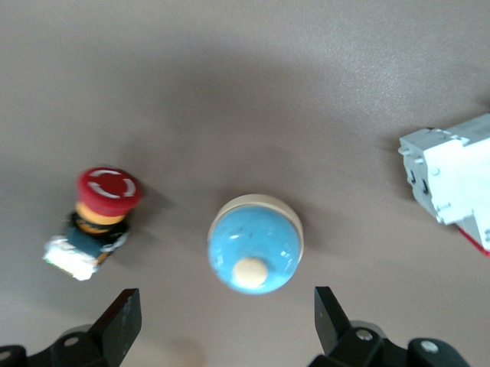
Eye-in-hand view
To approach the white breaker from the side facing the red push button @ 109,191, do I come in from the right or left, in the camera view?
Answer: left
From the camera's angle, does the red push button @ 109,191 head right if it's pushed at the white breaker?
Answer: yes
